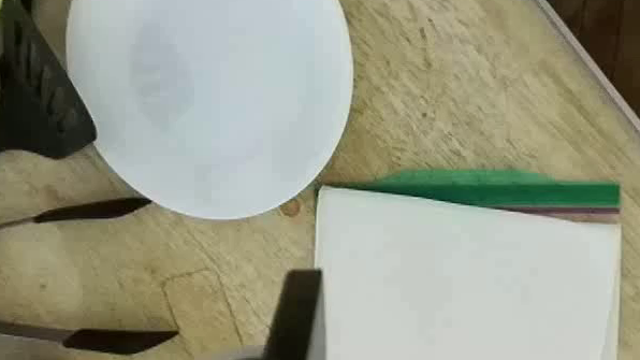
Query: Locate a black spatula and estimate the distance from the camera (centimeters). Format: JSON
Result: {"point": [28, 96], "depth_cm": 48.2}
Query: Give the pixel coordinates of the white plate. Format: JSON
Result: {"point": [209, 58]}
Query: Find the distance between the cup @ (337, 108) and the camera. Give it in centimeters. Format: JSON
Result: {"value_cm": null}
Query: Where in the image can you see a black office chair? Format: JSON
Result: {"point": null}
